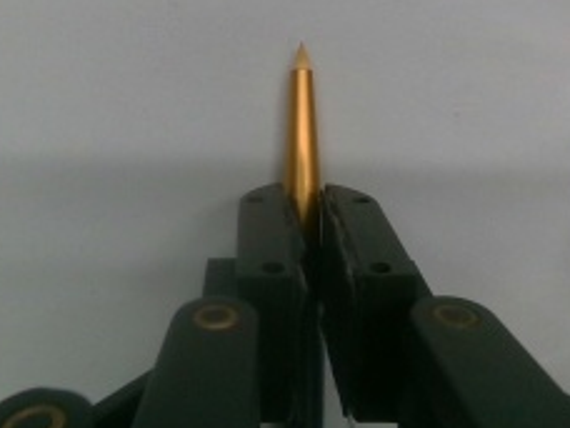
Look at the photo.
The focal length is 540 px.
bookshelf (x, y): Not in the image
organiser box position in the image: Not in frame
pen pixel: 301,128
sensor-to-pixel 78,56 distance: 10.2 cm
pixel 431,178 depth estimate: 11.6 cm
